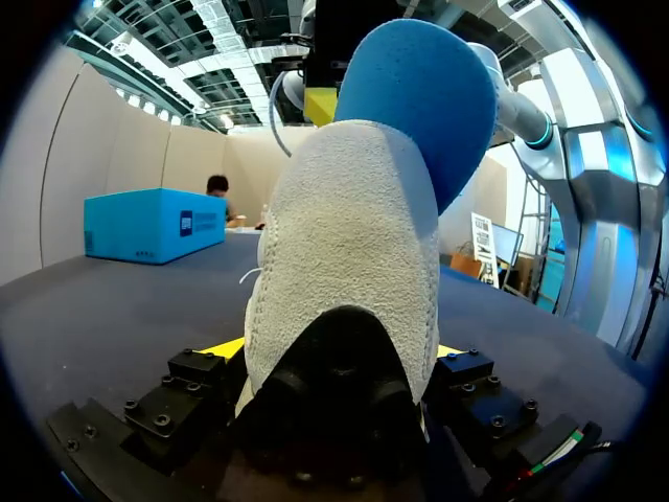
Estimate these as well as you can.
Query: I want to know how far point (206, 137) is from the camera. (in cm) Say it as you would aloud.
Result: two hundred five centimetres
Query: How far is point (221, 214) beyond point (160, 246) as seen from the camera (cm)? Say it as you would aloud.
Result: thirty-one centimetres
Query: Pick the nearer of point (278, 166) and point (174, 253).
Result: point (174, 253)
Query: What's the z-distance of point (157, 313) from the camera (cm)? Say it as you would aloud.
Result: sixteen centimetres
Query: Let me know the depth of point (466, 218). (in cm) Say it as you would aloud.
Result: two hundred twelve centimetres
